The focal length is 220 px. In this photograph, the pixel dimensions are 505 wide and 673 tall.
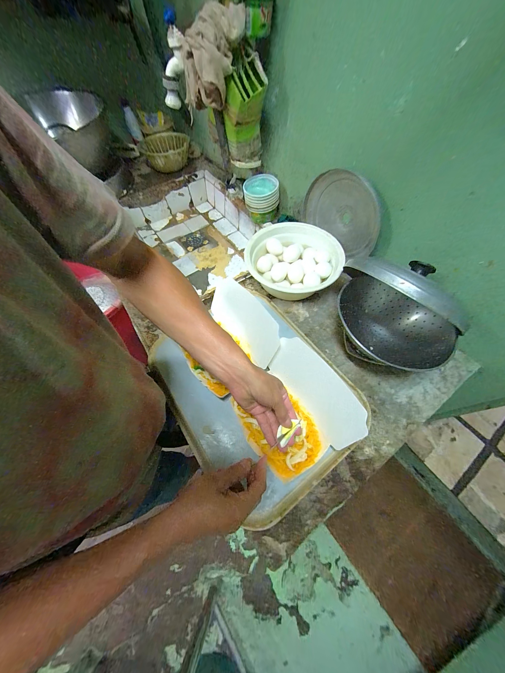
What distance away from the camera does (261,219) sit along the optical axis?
76.0 cm

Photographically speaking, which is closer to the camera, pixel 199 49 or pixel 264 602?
pixel 199 49

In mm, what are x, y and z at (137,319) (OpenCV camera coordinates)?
(-307, -44, 579)

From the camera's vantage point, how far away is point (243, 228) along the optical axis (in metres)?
0.882

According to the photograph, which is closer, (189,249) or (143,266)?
(143,266)

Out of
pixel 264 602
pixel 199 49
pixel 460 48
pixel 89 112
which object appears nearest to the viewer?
pixel 460 48

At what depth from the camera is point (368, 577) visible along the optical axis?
0.888 metres

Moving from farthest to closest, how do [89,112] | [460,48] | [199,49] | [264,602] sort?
[264,602], [89,112], [199,49], [460,48]

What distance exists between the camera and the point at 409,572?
886mm

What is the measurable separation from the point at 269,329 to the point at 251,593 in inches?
42.15

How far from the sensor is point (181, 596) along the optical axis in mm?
864

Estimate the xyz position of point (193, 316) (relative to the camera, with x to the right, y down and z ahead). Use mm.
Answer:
(-86, -29, 318)

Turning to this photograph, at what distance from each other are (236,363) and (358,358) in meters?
0.325

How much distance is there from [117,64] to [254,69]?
2.286ft

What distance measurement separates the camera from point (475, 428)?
1.009 meters

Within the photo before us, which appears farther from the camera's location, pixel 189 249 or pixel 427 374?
pixel 189 249

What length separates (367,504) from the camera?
1.007 meters

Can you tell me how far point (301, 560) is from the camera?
0.920m

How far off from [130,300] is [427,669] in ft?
4.913

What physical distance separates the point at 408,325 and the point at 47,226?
2.055ft

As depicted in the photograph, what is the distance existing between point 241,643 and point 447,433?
1184 mm

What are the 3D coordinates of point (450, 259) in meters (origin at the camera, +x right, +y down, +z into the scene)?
(0.401, -0.156, 0.442)

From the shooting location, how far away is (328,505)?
38.8 centimetres
